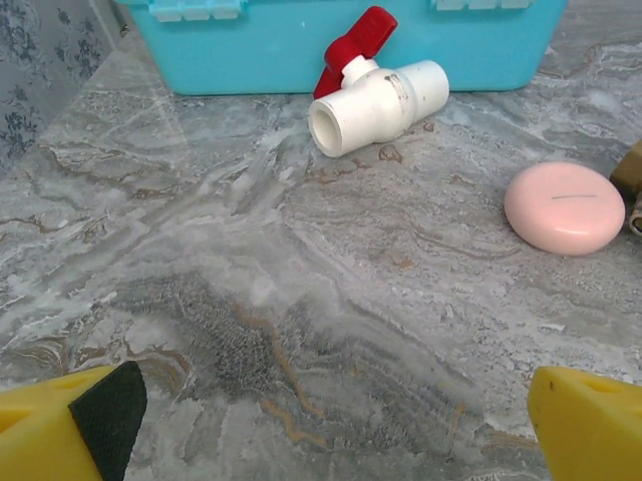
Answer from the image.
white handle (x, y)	not visible
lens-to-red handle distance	217 mm
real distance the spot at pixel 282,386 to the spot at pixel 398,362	47 mm
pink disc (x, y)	564,207
